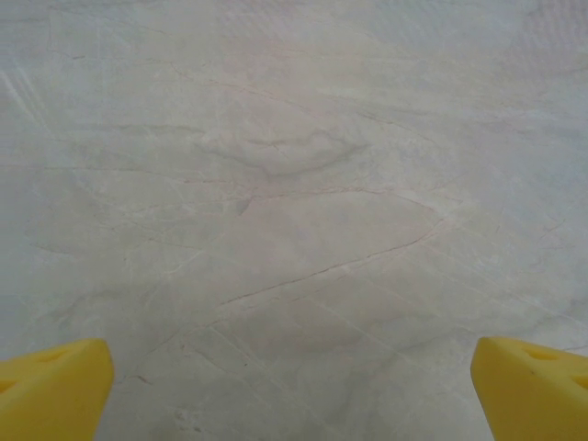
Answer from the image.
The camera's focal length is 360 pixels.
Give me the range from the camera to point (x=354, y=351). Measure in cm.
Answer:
I'd estimate 14.4 centimetres.
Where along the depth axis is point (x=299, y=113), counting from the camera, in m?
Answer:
Close to 0.229 metres.
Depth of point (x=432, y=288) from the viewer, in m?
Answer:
Point (x=432, y=288) sits about 0.162 metres away.
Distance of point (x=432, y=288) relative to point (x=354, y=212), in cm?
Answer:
It comes to 5.2 centimetres.
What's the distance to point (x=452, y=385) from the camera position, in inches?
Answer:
5.4 inches.
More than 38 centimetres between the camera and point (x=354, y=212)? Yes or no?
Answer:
No.
